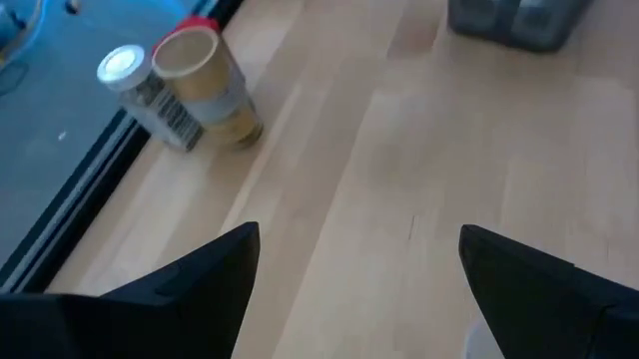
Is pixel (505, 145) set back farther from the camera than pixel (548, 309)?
Yes
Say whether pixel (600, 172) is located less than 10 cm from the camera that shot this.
No
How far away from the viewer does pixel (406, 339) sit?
Its depth is about 23.6 cm.
